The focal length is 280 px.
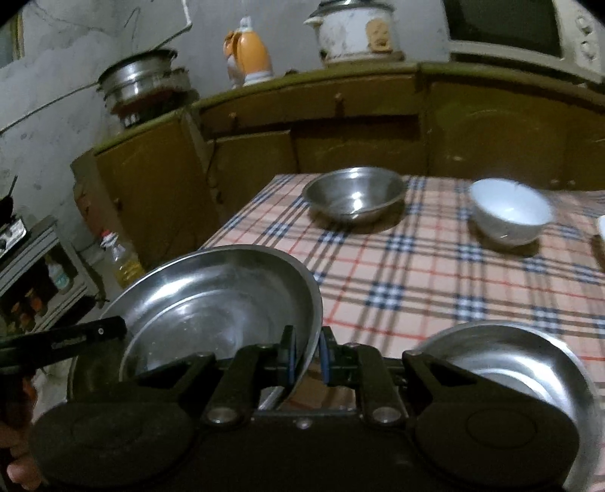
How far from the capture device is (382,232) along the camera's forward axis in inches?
15.58

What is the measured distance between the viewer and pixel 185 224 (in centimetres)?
106.2

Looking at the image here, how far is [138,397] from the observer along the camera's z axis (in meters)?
0.056

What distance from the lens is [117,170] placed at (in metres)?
0.845

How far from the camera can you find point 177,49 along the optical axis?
114.5 cm

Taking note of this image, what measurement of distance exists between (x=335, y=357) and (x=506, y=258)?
0.329 meters

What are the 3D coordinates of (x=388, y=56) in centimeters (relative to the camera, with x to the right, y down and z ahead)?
(25.0, -61.6, 63.3)

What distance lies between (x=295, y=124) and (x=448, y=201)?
49.7 cm

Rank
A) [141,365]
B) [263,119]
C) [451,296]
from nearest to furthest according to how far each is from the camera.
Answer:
[141,365] → [451,296] → [263,119]

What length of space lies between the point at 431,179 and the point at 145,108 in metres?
0.989

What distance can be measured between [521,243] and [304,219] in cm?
33.8

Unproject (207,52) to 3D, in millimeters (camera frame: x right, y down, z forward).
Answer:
(-507, -1128, 1106)

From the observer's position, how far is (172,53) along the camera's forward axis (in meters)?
0.772

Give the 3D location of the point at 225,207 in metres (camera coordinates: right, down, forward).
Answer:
(-0.307, -0.232, 1.074)

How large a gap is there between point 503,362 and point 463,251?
17.3 cm

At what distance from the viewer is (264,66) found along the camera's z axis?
782mm

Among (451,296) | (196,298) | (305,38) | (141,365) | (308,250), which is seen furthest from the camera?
(305,38)

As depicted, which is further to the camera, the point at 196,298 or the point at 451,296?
the point at 451,296

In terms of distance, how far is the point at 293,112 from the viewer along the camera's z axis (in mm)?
688

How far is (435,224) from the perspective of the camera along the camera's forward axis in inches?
15.23

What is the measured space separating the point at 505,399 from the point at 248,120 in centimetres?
89.2

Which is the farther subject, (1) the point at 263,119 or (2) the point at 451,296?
(1) the point at 263,119

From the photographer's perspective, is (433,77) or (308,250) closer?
(308,250)
